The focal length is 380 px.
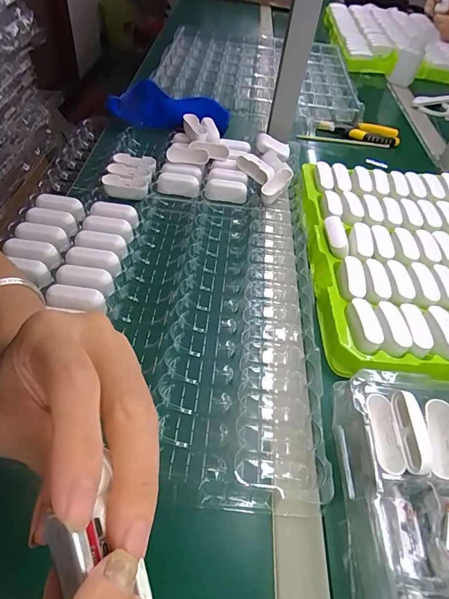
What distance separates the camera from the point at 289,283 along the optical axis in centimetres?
49.1

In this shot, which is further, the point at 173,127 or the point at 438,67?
the point at 438,67

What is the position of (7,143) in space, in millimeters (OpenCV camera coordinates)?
(-570, -411, 981)

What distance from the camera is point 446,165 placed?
2.383 feet

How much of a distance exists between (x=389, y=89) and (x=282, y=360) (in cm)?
94.1

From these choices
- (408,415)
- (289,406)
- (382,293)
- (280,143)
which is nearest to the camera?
(408,415)

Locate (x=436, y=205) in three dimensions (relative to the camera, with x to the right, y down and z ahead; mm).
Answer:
(331, -146, 590)

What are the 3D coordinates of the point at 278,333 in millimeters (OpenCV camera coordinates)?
(61, 38, 435)

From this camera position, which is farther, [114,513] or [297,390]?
[297,390]

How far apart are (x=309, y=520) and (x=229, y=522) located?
0.07m

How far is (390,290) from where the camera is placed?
1.506 feet

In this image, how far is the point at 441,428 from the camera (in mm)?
339

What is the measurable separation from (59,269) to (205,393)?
0.23 metres

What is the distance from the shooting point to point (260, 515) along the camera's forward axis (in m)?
0.32

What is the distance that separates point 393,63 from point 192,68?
0.58 metres

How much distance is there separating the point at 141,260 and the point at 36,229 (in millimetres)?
135

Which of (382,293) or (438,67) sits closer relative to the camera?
(382,293)

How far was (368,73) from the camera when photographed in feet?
3.38

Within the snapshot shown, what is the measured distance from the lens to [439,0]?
107.5 centimetres

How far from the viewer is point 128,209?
0.51 m

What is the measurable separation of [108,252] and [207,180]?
0.680ft

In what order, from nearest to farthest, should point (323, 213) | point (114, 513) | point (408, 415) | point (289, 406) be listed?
1. point (114, 513)
2. point (408, 415)
3. point (289, 406)
4. point (323, 213)

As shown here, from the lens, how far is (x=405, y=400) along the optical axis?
0.33 meters
